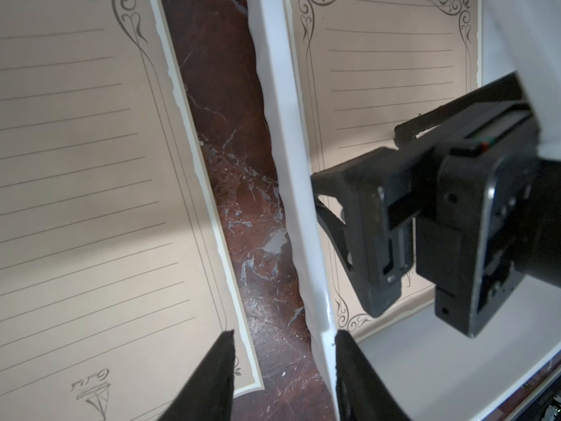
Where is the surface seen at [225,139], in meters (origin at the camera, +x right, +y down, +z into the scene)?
(-0.034, -0.042, 0.149)

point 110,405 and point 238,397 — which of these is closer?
point 110,405

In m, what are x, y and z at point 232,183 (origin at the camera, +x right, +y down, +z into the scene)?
(-0.031, -0.017, 0.153)

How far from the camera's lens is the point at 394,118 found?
0.18 meters

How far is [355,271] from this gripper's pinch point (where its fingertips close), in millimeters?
39

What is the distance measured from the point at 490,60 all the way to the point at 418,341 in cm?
23.6

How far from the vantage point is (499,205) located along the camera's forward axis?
67 millimetres

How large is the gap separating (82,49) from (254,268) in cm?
14.6

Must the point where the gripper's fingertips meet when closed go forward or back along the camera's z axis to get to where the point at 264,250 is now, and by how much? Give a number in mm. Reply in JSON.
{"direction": "forward", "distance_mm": 70}

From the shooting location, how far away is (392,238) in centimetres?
8.1

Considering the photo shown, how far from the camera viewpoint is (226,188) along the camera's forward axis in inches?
6.00

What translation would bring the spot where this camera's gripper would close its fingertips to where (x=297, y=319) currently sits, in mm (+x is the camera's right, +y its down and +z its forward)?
(12, 29, 86)

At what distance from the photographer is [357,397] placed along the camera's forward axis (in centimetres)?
6.6

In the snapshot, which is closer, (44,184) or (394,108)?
(44,184)

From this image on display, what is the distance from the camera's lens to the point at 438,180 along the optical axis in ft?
0.24

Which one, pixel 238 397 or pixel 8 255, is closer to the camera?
pixel 8 255

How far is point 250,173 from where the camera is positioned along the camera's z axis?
156 mm

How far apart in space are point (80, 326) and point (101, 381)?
0.03m

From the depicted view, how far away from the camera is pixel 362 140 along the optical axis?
176mm

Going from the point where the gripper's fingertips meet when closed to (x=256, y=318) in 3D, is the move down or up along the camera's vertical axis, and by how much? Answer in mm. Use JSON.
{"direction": "down", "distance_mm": 22}

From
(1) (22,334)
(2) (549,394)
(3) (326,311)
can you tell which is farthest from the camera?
(2) (549,394)

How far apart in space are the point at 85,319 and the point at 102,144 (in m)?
0.09

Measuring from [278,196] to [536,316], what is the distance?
0.786 ft

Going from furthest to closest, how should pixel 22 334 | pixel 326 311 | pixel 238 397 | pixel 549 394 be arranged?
pixel 549 394
pixel 238 397
pixel 22 334
pixel 326 311

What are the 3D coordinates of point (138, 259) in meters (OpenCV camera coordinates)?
(-0.083, 0.026, 0.139)

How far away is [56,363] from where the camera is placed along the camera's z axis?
132mm

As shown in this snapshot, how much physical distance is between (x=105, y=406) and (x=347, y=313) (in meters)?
0.17
